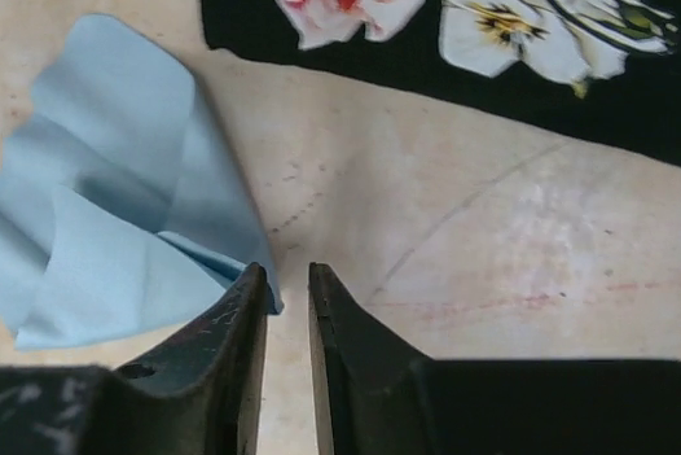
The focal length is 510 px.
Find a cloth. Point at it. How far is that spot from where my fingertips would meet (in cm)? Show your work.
Where the fingertips would meet: pixel (290, 272), depth ~ 14.9 cm
Cloth: pixel (109, 200), depth ~ 17.9 cm
Forward = object depth - fingertip depth = 17.9 - 14.9 = 3.0 cm
Right of the fingertips ~ -6.5 cm
Down from the fingertips ~ -2.1 cm
Distance = sqrt(forward**2 + right**2 + down**2) = sqrt(3.0**2 + (-6.5)**2 + (-2.1)**2) = 7.5 cm
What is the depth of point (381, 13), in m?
0.132
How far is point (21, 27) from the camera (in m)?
0.181
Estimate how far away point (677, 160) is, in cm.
12.9
